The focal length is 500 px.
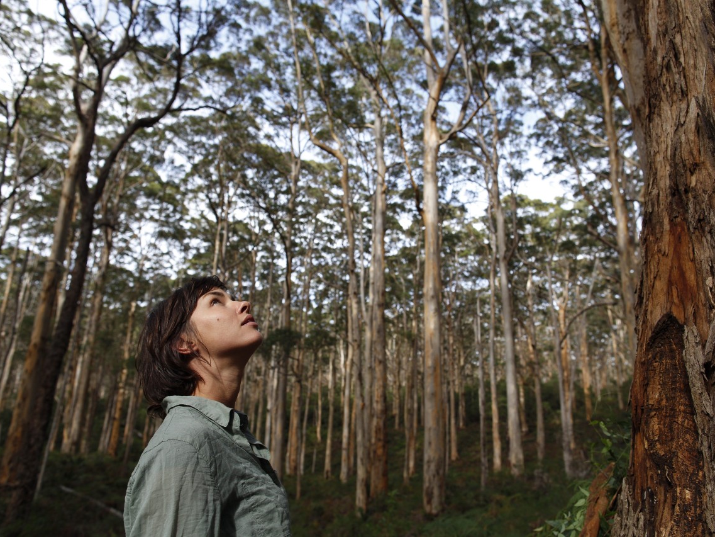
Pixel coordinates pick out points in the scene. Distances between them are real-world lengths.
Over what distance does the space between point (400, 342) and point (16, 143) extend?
56.2 feet

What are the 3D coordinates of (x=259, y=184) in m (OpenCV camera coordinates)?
(-3.25, -2.80, 16.63)

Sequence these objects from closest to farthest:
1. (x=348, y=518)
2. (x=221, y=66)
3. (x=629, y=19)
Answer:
(x=629, y=19) < (x=348, y=518) < (x=221, y=66)

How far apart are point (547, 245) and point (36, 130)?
58.9 feet

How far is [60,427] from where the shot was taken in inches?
994

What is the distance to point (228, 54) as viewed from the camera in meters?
14.7

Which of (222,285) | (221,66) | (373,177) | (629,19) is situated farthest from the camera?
(373,177)

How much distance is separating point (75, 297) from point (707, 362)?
7.56 m

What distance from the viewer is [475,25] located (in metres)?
12.2

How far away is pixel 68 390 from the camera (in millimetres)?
25053

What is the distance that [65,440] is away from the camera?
17.4 meters

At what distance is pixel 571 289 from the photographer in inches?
946

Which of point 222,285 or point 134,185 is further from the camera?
point 134,185

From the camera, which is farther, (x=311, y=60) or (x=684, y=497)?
(x=311, y=60)

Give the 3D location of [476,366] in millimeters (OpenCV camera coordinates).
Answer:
(8028, 6542, 33040)

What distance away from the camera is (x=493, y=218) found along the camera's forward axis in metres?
18.1

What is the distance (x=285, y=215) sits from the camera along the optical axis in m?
16.1

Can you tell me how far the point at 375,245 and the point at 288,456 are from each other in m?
10.9

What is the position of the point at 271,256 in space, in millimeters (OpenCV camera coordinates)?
(-3602, -499, 20990)

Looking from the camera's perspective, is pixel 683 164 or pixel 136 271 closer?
pixel 683 164

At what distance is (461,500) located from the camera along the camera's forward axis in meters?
10.4

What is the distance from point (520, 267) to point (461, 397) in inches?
286

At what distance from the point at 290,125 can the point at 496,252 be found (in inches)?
351
